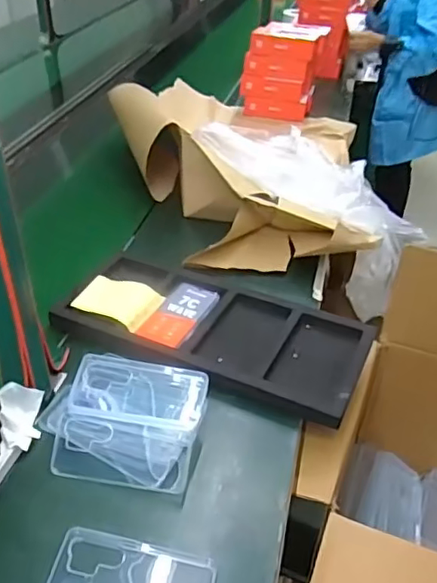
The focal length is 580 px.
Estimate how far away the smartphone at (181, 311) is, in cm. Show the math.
Edges: (134, 333), (219, 294)
True span across the view ≈ 15.3 cm
Span in pixels = √((219 - 134)² + (333 - 294)²) = 94 px
Depth = focal length × true span / span in pixels = 580 × 15.3 / 94 = 94.4 cm
